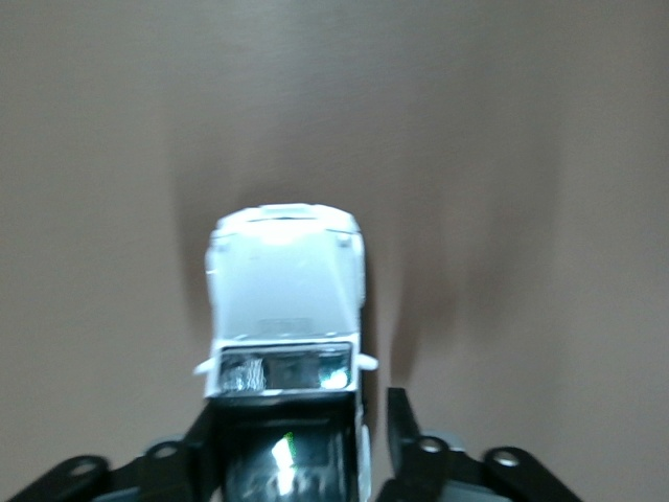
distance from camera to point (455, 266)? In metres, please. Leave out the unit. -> 0.156
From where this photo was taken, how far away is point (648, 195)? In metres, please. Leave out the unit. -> 0.150
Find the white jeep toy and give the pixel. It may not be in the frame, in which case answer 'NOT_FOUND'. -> (284, 283)
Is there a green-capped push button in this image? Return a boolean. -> False
